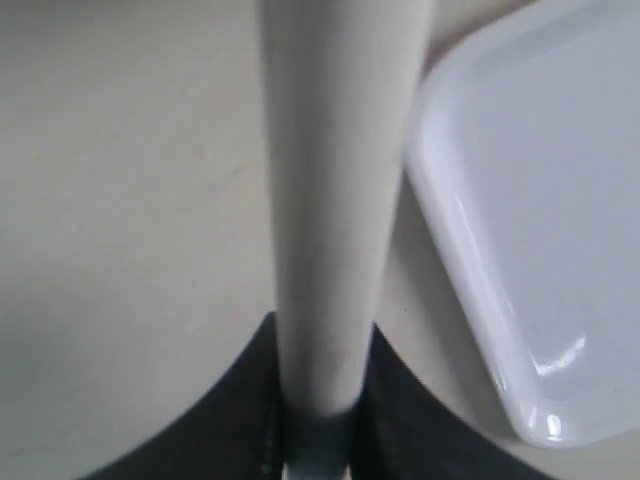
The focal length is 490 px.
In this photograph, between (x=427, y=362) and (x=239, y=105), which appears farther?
(x=427, y=362)

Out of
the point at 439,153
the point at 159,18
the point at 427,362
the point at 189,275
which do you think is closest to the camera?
the point at 159,18

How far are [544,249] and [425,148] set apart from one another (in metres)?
0.07

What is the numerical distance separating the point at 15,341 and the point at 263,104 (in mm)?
135

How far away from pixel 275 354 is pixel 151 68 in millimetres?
98

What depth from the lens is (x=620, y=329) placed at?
0.690 feet

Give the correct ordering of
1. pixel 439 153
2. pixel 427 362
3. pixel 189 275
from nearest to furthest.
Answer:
1. pixel 439 153
2. pixel 189 275
3. pixel 427 362

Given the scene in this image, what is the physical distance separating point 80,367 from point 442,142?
0.540ft

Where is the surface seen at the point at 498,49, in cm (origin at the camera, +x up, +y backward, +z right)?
(5.0, -14.8, 5.4)

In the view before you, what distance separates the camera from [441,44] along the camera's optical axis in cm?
14.4

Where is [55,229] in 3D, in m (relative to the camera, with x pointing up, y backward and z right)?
(-0.004, -0.170, -0.090)

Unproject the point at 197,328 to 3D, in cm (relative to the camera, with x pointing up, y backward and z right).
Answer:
(-4.4, -19.5, -4.8)

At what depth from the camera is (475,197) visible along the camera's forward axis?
0.17 m

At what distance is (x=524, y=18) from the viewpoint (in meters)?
0.14

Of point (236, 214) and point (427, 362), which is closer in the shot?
point (236, 214)

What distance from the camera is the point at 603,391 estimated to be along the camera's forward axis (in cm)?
22.7

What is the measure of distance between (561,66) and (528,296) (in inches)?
3.53

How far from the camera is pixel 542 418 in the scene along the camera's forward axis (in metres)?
0.23

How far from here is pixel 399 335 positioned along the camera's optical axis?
0.20 m

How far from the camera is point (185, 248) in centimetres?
17.8

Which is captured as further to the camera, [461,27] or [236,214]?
[236,214]

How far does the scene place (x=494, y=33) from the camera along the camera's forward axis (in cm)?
14.1
